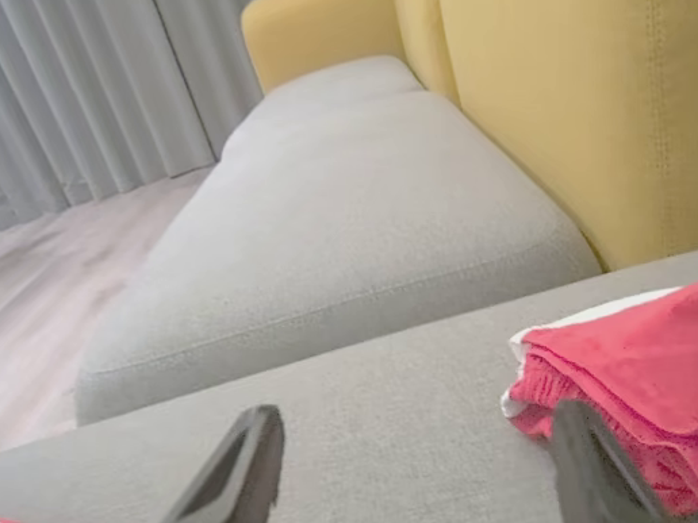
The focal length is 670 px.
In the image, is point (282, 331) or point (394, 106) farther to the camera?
point (394, 106)

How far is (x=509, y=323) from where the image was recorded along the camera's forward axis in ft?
1.41

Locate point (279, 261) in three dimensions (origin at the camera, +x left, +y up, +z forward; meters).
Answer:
(0.074, -0.002, 0.736)

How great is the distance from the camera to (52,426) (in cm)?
140.4

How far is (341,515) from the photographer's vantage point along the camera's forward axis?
0.938 feet

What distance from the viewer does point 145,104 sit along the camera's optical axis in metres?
3.89

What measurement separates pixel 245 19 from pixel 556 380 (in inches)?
115.17

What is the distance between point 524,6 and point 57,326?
1.68 metres

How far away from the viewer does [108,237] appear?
9.839 ft

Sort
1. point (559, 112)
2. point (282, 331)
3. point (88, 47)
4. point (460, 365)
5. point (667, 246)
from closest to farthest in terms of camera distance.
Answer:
point (460, 365), point (667, 246), point (282, 331), point (559, 112), point (88, 47)

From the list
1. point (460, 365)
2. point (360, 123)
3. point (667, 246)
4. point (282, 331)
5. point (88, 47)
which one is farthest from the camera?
point (88, 47)

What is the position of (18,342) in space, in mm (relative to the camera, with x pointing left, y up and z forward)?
(959, -241, 2000)

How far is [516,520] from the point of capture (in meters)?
0.25

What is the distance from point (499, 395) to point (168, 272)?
22.38 inches

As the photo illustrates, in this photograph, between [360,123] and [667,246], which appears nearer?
[667,246]

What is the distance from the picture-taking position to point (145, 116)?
390.9cm

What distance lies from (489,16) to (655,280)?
706mm

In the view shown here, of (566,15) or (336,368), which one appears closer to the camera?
(336,368)

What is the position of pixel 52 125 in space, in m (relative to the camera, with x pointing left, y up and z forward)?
(1.611, 0.725, 3.928)

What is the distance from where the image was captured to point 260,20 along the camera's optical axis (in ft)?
9.55

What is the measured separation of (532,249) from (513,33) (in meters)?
0.38

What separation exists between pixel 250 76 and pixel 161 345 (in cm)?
336.1

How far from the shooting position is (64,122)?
3.92 m
